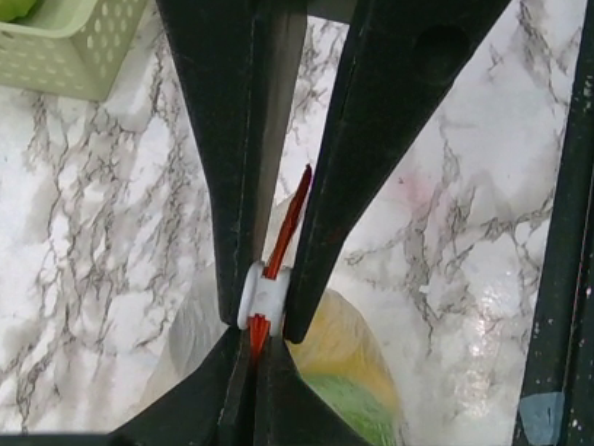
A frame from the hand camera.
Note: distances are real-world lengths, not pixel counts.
Q1. What is the Euclidean distance between the point at (270, 414) and the point at (95, 213)? A rough figure will do. Don't use digits.
A1. thirty-six centimetres

Q2. Tell me the distance between the point at (447, 152) and the point at (22, 194). A rough figure will do. Don't use digits.
A2. thirty-two centimetres

Q3. Give the depth of the point at (270, 414) relative to the camera. A rough figure will do. Don't use digits.
A3. nine centimetres

